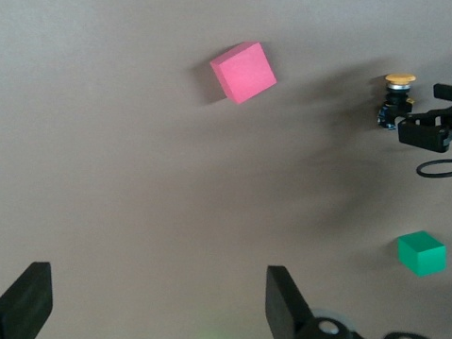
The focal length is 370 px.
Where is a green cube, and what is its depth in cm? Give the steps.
Position in the image: (421, 252)
Opposite edges: (417, 233), (427, 274)
Apparent size = sqrt((427 - 417)^2 + (274 - 233)^2) = 42 px
True size: about 6.9 cm
Depth = focal length * true size / apparent size = 370 * 6.9 / 42 = 60.8 cm
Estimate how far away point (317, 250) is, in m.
0.635
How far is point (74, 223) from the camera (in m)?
0.572
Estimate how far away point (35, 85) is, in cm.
50.6
